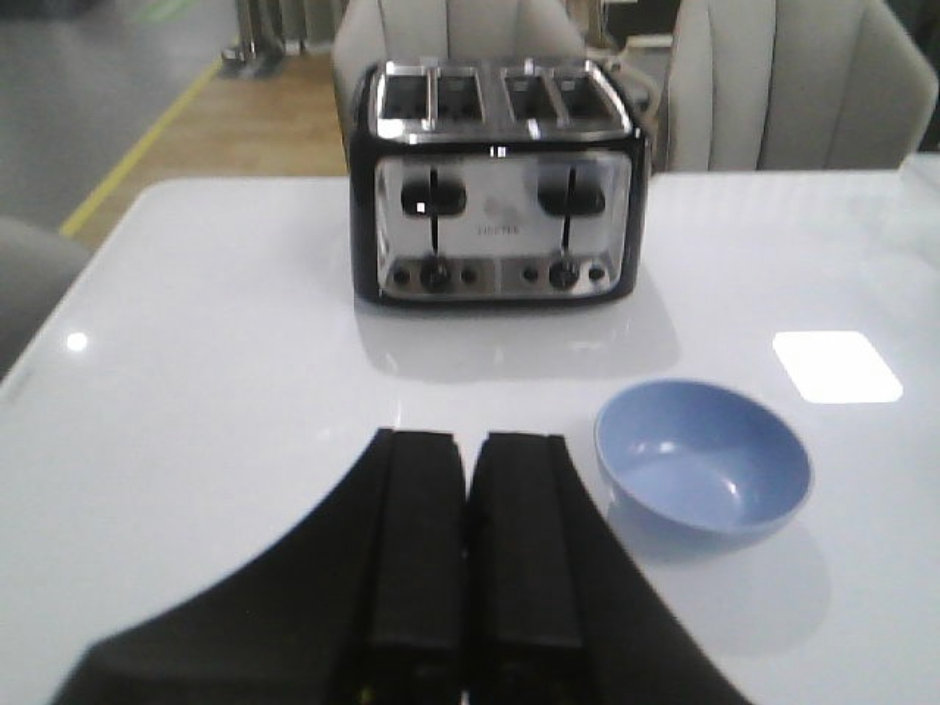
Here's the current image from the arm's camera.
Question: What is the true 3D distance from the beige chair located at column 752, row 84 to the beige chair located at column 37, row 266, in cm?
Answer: Approx. 122.2 cm.

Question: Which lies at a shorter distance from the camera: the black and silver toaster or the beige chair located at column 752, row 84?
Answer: The black and silver toaster.

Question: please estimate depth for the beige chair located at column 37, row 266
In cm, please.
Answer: Approx. 71.0 cm.

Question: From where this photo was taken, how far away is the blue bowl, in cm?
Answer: Approx. 52.3 cm.

